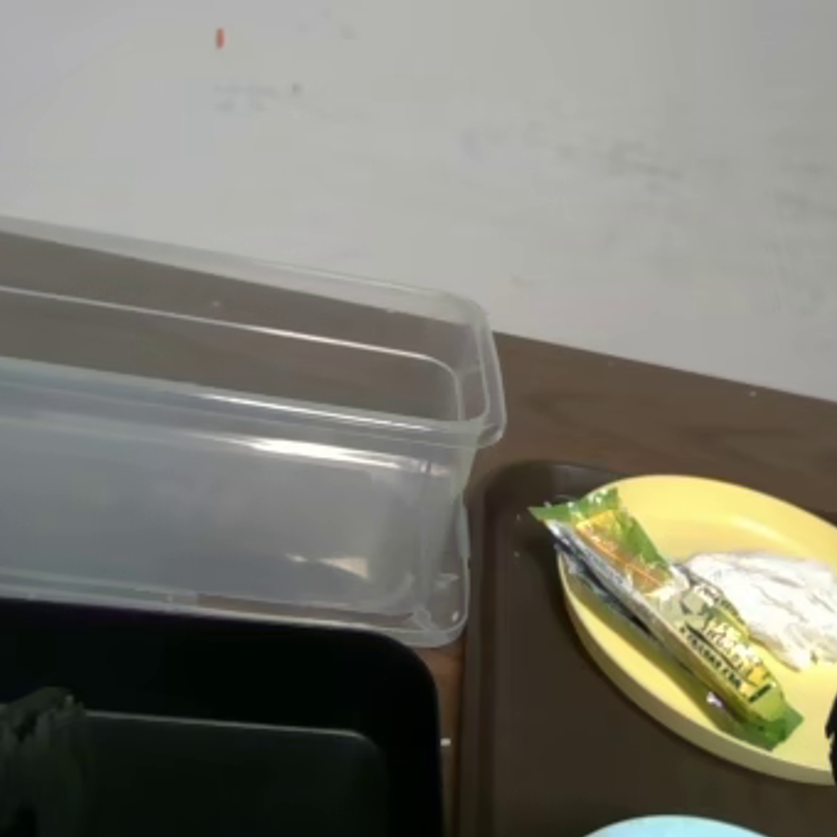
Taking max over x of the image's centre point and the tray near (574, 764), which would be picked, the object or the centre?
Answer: the object
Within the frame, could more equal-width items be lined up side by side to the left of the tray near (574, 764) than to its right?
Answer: yes
